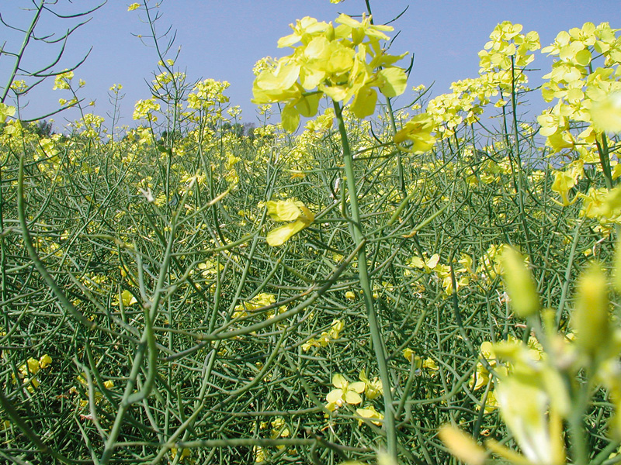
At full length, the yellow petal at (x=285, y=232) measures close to 0.6 inches.
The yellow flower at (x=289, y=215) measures 0.6 inches across.
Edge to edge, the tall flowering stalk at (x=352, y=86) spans 1.9 inches.
